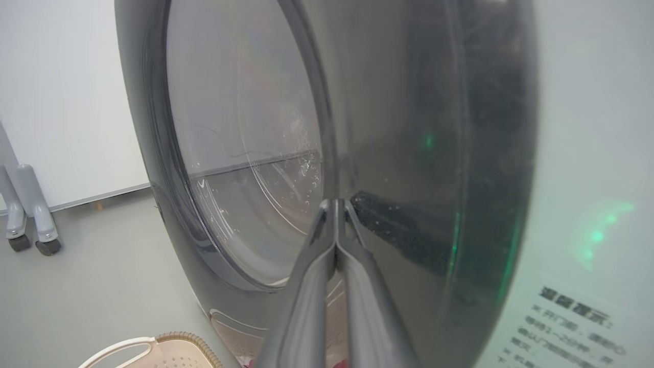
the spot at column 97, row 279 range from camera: 64 cm
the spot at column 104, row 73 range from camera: 82 cm
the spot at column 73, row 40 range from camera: 73 cm
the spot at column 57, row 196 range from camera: 86 cm
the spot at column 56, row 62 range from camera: 72 cm
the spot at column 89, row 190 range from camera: 93 cm
